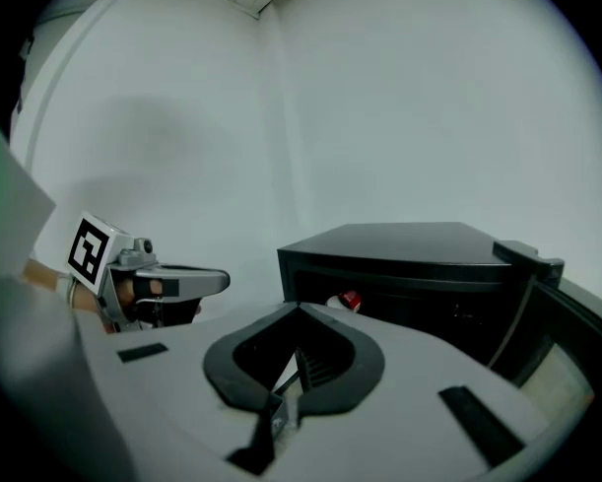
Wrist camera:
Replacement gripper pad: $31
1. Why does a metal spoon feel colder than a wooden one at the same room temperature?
Metal conducts heat away from your hand faster than wood does.
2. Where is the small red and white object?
Inside the open black box-like unit
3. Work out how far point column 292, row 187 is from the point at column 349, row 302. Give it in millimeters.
475
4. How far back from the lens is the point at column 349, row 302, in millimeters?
285
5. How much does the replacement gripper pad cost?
$31
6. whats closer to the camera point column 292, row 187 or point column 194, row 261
point column 194, row 261
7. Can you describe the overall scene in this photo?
A wide, fisheye-style view looks past a light-coloured gripper with a dark rounded opening towards a black, box-shaped appliance with its door open. On the left, a hand holds another gripper device with a marker cube attached. Plain pale walls meet in a corner behind them.
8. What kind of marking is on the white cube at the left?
It has a black-and-white square marker pattern, like a fiducial tag.
